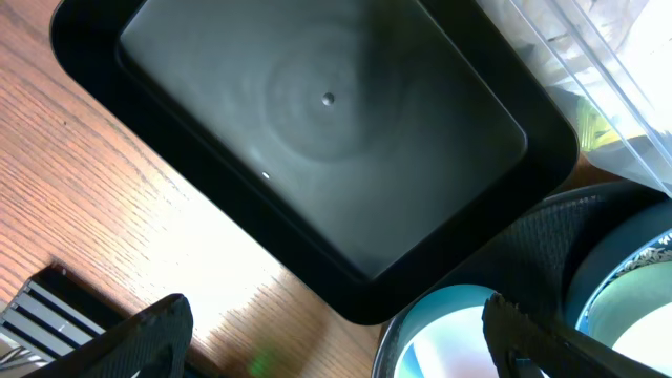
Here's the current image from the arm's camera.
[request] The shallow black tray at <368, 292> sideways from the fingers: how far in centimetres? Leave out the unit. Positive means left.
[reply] -2.3
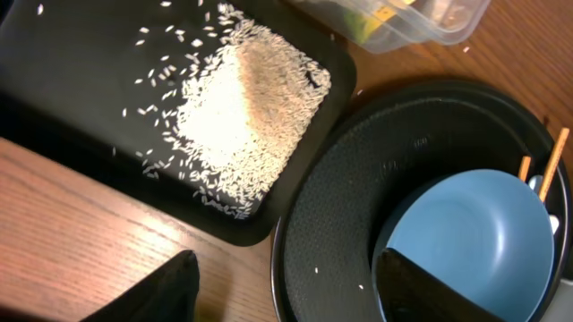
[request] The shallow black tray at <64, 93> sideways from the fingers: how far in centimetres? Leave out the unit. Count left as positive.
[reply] 18.3
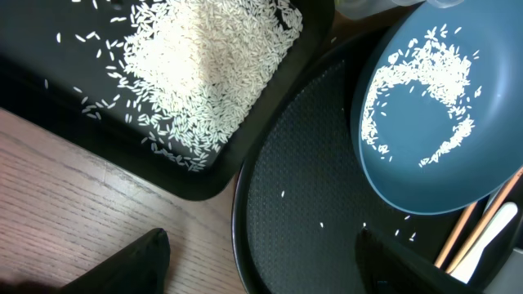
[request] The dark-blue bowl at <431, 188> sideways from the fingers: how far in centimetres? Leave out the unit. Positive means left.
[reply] -17.5
